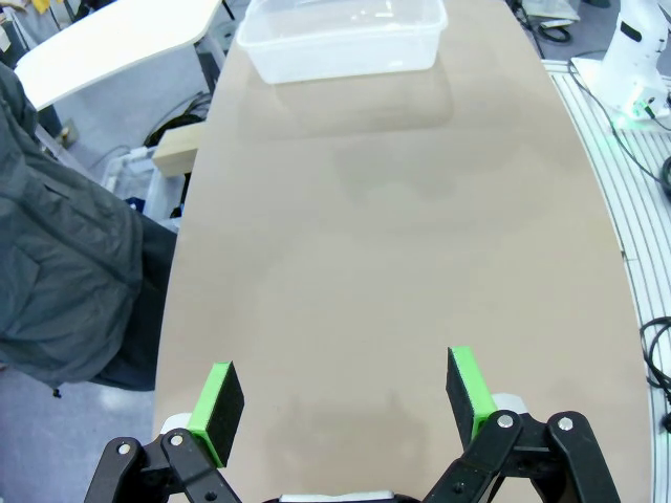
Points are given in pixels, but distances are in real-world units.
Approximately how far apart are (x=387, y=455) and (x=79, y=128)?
2.850 m

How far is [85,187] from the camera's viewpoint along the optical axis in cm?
48.5

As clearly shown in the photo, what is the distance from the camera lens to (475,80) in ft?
1.804

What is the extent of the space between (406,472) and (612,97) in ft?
2.741

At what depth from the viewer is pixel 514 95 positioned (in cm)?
52.7

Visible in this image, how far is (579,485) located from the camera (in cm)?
6.4

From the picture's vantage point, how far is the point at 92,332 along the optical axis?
0.478m

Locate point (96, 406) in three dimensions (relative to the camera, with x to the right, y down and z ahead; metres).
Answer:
(-1.048, 0.646, 1.334)

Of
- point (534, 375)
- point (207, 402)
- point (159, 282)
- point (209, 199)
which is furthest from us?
point (159, 282)

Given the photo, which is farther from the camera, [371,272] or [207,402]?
[371,272]

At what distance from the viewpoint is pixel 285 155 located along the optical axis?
1.745ft

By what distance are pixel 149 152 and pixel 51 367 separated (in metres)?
1.496

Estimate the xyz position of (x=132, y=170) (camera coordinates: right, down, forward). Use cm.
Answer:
(-109.3, -46.4, 179.0)

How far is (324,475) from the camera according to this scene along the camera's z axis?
1.162 feet

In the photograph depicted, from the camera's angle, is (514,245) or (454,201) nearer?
(514,245)

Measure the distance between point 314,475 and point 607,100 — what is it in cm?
90.5

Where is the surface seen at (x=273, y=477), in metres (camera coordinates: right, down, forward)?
(-0.070, 0.237, 0.359)

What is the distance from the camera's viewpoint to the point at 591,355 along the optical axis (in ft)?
1.178

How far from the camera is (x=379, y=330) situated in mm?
412

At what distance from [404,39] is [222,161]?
331 mm

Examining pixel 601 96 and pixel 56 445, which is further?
pixel 56 445

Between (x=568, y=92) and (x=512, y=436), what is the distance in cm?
87.7

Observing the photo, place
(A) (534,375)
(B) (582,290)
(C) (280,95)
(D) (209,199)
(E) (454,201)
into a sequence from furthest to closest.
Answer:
1. (C) (280,95)
2. (D) (209,199)
3. (E) (454,201)
4. (B) (582,290)
5. (A) (534,375)
